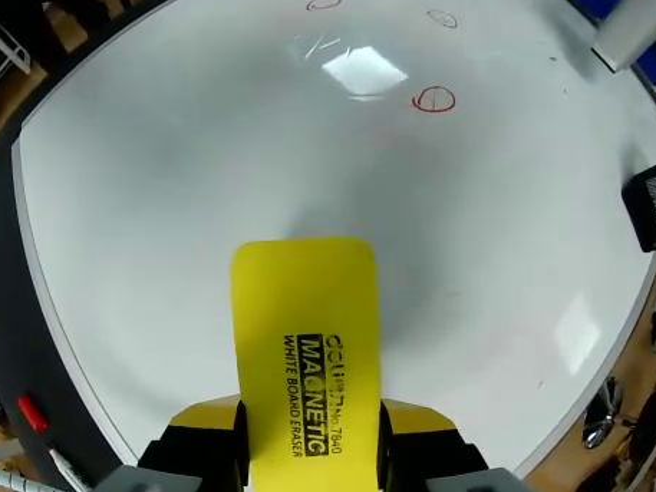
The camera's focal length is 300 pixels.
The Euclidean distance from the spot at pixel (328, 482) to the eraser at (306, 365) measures 4 cm.
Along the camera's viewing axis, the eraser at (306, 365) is 9 cm out.
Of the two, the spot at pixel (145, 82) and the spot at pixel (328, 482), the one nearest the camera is the spot at pixel (328, 482).
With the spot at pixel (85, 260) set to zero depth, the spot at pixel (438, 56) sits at 4 cm.
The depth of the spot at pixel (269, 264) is 9 cm.
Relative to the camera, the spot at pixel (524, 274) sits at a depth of 18 cm.
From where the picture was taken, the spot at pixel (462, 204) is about 18 cm away.
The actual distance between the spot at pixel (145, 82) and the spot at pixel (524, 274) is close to 34 cm.
